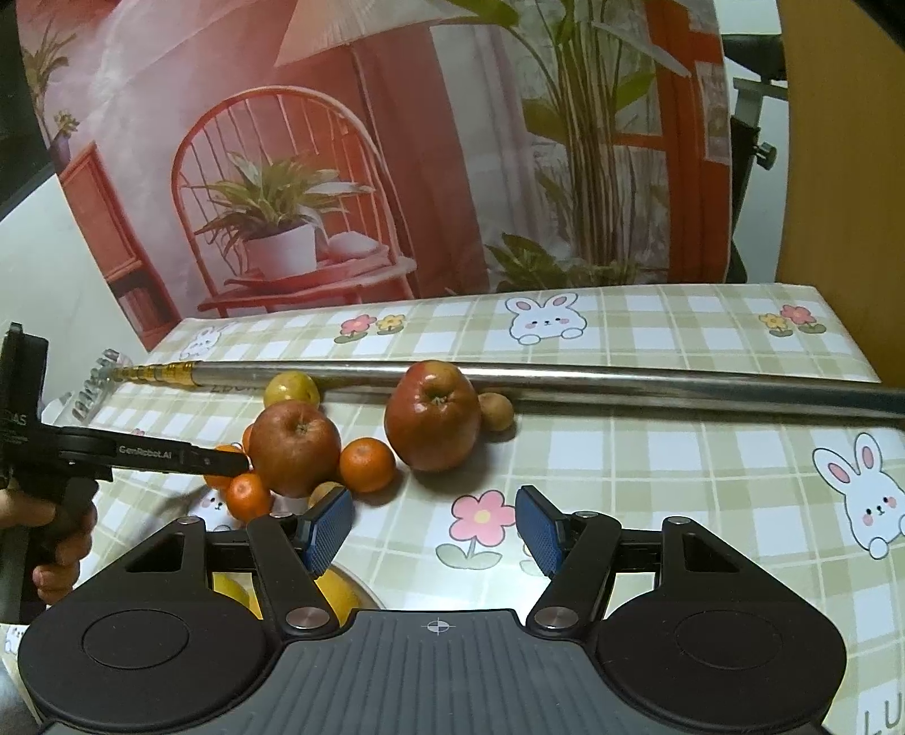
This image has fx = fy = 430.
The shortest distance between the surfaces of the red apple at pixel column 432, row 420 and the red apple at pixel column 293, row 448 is 3.4cm.
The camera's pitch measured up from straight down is 53 degrees.
